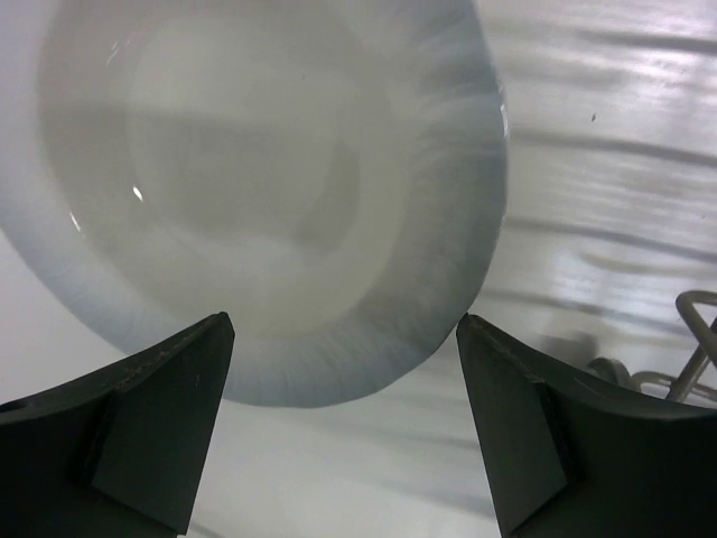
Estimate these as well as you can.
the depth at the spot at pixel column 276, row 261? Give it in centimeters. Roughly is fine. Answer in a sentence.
Seen from the camera, the spot at pixel column 276, row 261 lies at a depth of 18 cm.
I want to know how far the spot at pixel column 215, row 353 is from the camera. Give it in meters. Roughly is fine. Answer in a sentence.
From the lens, the spot at pixel column 215, row 353 is about 0.14 m away.
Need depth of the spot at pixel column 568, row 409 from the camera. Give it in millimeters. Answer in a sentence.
The spot at pixel column 568, row 409 is at a depth of 73 mm.
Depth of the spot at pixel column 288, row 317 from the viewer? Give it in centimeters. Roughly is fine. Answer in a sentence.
The spot at pixel column 288, row 317 is at a depth of 18 cm.
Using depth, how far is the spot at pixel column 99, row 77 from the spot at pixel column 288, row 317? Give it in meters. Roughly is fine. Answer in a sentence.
The straight-line distance between the spot at pixel column 99, row 77 and the spot at pixel column 288, row 317 is 0.11 m.
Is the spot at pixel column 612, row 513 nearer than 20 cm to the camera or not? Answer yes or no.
yes
